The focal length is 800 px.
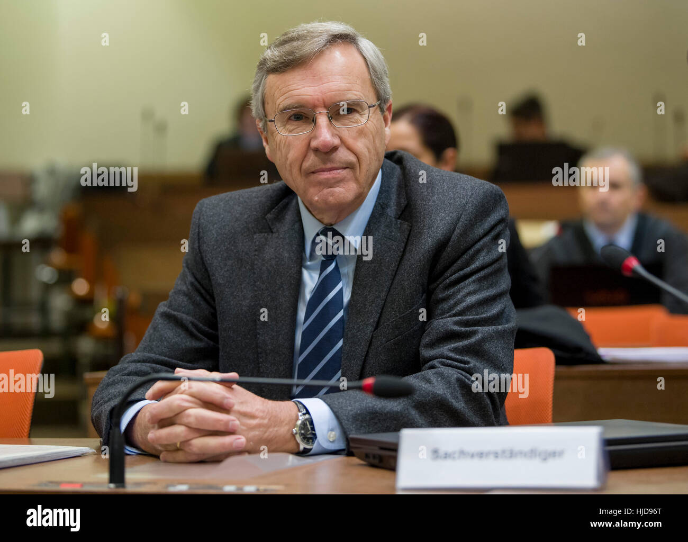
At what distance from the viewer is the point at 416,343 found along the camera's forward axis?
156 centimetres

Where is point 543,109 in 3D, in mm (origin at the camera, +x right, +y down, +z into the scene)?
(1676, -1360, 6715)

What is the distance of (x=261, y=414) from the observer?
1272 millimetres

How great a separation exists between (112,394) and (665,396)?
152 centimetres

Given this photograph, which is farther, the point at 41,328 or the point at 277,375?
the point at 41,328

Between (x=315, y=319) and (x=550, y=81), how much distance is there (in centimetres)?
701

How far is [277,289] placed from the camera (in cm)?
166

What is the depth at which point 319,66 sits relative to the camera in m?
1.59

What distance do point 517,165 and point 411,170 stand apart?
15.2 feet

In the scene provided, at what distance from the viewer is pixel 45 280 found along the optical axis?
20.2 feet

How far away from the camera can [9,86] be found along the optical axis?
7457 mm

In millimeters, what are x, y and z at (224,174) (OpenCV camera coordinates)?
(-944, -764, 6312)

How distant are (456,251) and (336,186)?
0.28 meters

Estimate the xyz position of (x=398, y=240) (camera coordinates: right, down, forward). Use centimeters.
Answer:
(11, -6, 161)

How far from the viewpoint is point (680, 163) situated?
6465mm

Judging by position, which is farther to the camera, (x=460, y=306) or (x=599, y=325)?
(x=599, y=325)

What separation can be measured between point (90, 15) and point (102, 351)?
4.00m

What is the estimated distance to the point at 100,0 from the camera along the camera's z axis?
7836mm

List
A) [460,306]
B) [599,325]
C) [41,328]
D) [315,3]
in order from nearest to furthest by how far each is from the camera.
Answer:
[460,306] → [599,325] → [41,328] → [315,3]

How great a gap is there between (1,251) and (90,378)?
4349mm

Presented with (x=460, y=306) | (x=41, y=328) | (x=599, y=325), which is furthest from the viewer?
(x=41, y=328)

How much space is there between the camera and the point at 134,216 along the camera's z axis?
669 centimetres

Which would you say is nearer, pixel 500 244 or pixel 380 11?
pixel 500 244
